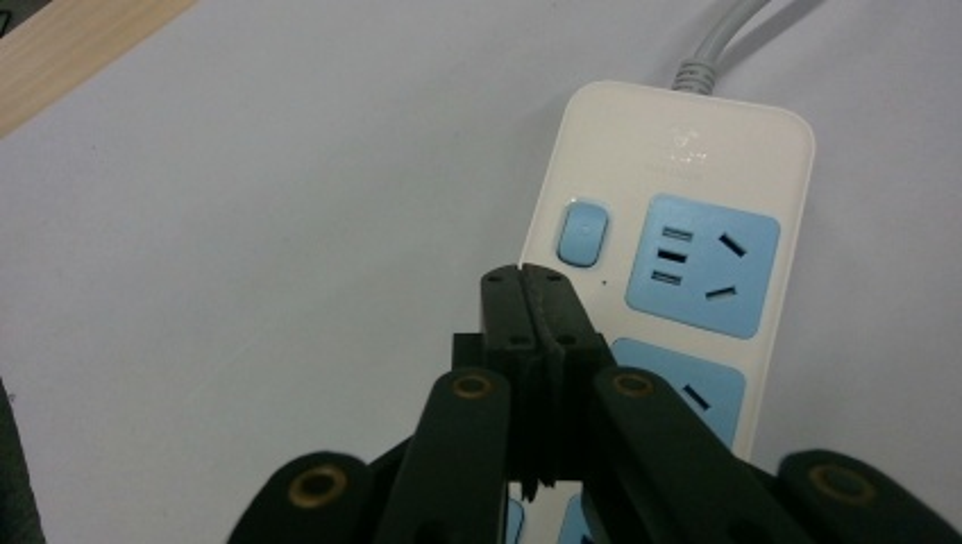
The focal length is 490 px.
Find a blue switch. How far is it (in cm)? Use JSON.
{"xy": [586, 221], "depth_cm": 14.0}
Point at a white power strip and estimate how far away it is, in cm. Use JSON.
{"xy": [672, 198], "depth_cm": 13.7}
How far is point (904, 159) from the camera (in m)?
0.156
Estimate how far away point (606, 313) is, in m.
0.135
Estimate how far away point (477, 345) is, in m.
0.086
